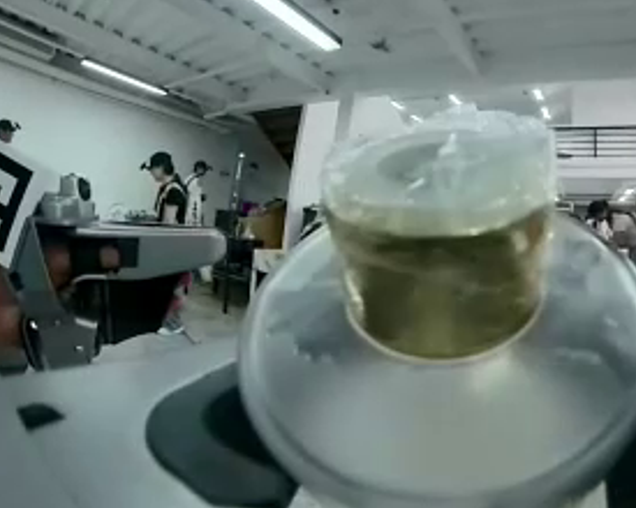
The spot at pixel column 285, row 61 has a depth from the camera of 354.2 centimetres.
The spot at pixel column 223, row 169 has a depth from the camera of 620.2 centimetres.
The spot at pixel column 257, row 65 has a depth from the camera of 407.8 centimetres.
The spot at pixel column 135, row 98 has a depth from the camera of 524.1 centimetres.
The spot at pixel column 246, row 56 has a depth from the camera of 385.4 centimetres.
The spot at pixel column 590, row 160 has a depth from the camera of 390.9 centimetres.
